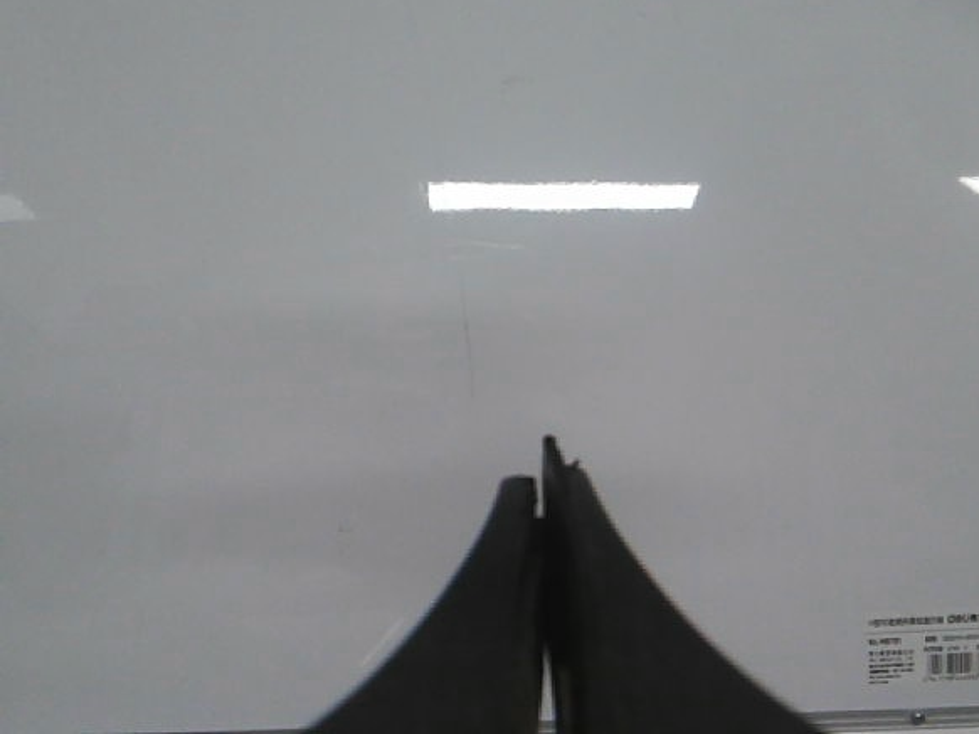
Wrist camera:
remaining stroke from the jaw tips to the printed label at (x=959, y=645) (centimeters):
16.1
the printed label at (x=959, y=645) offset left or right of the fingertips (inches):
right by 6.3
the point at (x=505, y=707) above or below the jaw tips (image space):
below
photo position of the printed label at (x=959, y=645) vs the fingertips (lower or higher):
lower
